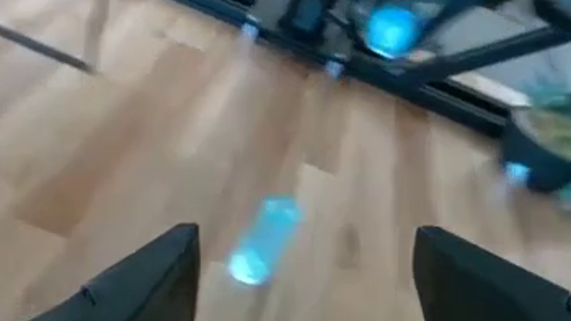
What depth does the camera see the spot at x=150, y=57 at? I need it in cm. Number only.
50.4
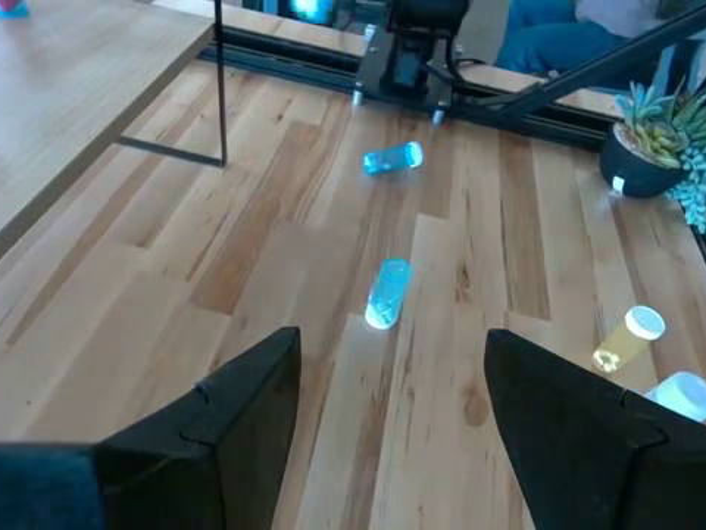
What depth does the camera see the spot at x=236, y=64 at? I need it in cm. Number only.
62.7
